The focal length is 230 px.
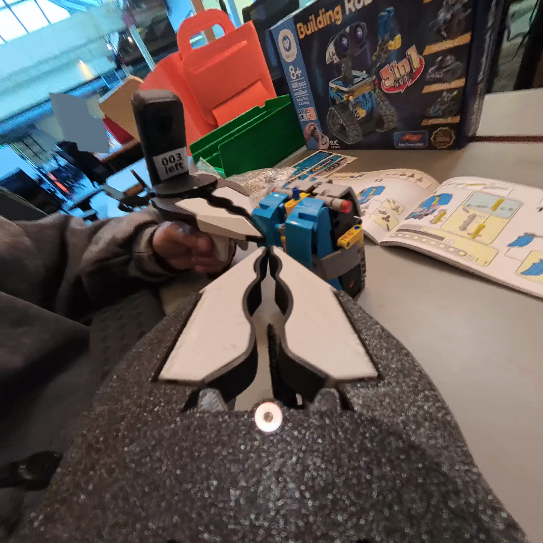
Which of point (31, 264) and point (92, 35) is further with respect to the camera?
point (92, 35)

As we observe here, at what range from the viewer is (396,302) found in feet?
0.688

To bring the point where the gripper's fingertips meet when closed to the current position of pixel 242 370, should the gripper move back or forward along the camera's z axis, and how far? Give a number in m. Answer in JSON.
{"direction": "back", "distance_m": 0.082}

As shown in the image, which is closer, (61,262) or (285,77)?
(61,262)

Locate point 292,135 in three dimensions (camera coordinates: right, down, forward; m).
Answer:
(0.053, -0.337, 0.564)

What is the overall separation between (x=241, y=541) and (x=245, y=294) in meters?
0.066

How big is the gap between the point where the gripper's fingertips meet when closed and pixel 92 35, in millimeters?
7285

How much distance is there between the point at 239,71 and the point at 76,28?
6.655 meters

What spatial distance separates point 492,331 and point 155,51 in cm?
713.6

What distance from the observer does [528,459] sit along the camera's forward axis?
12.2 centimetres

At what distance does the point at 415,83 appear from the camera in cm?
31.7

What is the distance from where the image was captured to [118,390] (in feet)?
0.199

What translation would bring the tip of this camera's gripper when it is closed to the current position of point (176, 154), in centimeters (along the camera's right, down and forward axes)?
(-10.6, -11.6, 10.4)

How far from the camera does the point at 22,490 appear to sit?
7.73 inches

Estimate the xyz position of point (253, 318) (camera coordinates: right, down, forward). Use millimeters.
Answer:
(-20, 53, 256)

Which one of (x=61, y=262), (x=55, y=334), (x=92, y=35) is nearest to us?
(x=55, y=334)

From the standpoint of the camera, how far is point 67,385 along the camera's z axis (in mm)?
300

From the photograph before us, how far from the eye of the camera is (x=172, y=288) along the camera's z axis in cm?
36.2

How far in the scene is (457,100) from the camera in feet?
0.982

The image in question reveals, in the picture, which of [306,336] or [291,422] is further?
[306,336]

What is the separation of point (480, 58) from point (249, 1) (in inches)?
241.71

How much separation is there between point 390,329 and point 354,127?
40.4cm

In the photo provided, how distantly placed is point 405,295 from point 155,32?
721.3 cm

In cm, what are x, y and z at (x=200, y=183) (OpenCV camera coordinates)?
(-7.9, -9.8, 25.3)

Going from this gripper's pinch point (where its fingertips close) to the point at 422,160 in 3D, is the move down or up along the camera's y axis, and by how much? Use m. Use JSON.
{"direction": "up", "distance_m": 0.157}

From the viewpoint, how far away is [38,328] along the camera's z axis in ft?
0.955

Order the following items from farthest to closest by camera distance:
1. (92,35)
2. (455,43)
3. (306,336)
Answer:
(92,35), (455,43), (306,336)
